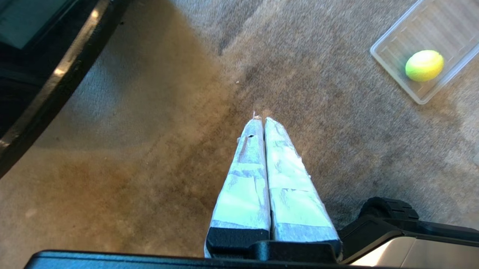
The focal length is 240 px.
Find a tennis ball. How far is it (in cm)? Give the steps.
Pixel: (424, 64)
Edges: (424, 50), (424, 81)
Apparent size = 81 - 50 = 31 px
Real size ≈ 6.6 cm
Depth = focal length × real size / apparent size = 240 × 6.6 / 31 = 51.1 cm
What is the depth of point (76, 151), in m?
0.556
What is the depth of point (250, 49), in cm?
55.4
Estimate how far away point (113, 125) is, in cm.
55.5
